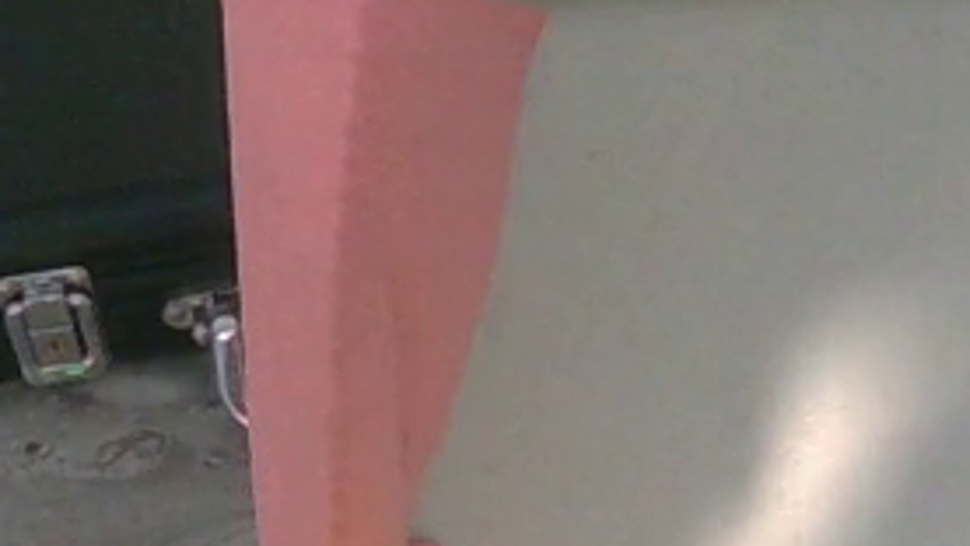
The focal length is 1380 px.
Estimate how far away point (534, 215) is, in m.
0.109
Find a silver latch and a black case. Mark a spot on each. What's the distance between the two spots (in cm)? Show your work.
Silver latch: pixel (47, 306), depth ≈ 38.9 cm
Black case: pixel (47, 236), depth ≈ 38.5 cm
Difference across the image ≈ 2.0 cm
Depth difference = 38.9 - 38.5 = 0.4 cm
Distance = √(difference across the image² + depth difference²) = √(2.0² + 0.4²) = 2.0 cm
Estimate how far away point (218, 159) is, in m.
0.397
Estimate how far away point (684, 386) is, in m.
0.118
